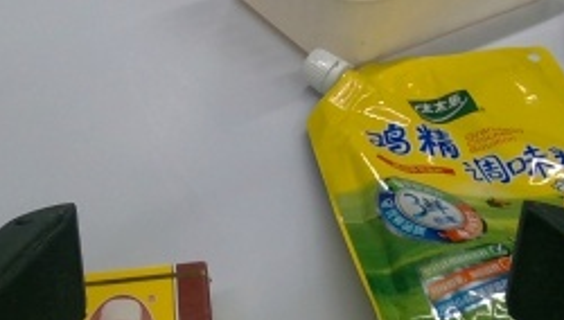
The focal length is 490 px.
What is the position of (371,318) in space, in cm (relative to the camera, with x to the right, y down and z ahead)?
(3.3, 5.9, 18.0)

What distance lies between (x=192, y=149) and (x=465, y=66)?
158mm

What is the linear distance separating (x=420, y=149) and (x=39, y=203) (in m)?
0.174

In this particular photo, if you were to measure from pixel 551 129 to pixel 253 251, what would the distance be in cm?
15.9

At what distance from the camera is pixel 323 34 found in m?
0.273

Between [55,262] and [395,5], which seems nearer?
[55,262]

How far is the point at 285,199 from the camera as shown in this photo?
220 millimetres

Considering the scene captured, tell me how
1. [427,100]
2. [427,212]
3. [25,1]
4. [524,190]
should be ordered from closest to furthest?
[427,212] < [524,190] < [427,100] < [25,1]

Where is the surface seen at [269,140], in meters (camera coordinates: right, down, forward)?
(-0.007, -0.009, 0.247)

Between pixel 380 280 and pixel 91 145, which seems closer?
pixel 380 280

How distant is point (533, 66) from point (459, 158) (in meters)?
0.093

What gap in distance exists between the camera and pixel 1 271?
0.219 ft

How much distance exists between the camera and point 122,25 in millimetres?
316

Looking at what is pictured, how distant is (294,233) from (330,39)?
11.8cm

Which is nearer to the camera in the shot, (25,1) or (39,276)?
(39,276)

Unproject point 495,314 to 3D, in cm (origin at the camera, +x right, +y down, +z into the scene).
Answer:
(6.5, 4.8, 15.3)

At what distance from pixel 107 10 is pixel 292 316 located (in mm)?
250

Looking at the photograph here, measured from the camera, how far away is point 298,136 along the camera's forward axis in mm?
250

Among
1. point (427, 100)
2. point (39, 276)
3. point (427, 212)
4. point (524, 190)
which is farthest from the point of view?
point (427, 100)

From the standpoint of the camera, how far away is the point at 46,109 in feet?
0.830

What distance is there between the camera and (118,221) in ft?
0.669

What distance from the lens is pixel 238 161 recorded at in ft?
0.770

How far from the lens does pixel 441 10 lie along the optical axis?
0.951 ft
